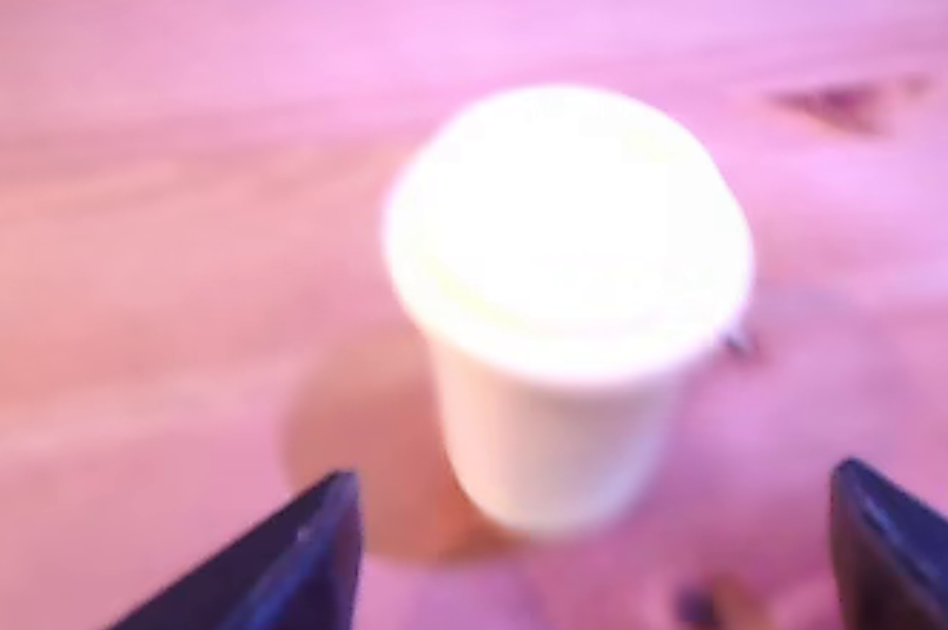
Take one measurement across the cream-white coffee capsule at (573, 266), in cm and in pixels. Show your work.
Real span ~ 5.0 cm
Endpoints: (517, 89), (644, 485)
Span in pixels = sqrt((644 - 517)**2 + (485 - 89)**2) = 416 px
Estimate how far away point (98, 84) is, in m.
0.212
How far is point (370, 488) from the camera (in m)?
0.158
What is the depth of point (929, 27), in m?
0.234
